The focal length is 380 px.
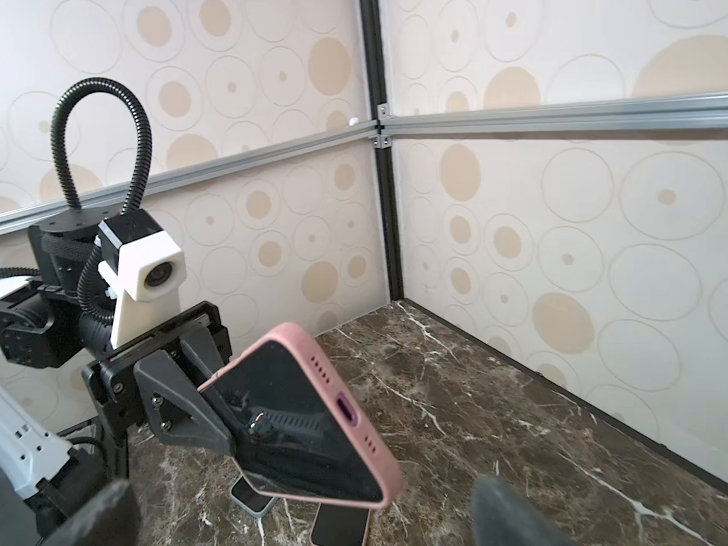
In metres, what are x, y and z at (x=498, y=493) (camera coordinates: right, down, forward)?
(0.028, 0.045, 0.089)

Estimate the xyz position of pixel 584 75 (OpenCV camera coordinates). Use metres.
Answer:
(0.286, -0.247, 0.568)

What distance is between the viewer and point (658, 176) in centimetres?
54.0

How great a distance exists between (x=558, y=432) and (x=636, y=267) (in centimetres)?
25.2

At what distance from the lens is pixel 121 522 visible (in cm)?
7.9

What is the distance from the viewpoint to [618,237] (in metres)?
0.603

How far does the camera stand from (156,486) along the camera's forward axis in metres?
0.588

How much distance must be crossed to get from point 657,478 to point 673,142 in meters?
0.400

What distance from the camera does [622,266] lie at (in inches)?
24.00

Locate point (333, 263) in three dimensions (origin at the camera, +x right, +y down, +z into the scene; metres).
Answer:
(-0.087, -0.022, 0.979)

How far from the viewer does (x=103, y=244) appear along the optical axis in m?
0.202

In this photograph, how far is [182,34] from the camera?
2.184ft

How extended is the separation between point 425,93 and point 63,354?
29.90 inches

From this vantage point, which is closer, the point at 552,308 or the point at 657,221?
the point at 657,221

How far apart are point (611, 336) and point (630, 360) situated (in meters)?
0.039

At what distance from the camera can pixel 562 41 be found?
57.6 centimetres

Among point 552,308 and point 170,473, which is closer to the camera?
point 170,473

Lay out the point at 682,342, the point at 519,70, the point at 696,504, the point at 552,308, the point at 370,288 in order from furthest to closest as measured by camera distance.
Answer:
the point at 370,288
the point at 552,308
the point at 519,70
the point at 682,342
the point at 696,504

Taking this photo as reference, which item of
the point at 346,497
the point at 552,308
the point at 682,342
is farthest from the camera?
the point at 552,308

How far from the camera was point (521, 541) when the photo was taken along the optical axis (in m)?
0.078

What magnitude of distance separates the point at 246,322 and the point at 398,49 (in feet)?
2.151

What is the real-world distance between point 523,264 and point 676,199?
245 mm

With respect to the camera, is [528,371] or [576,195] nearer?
[576,195]
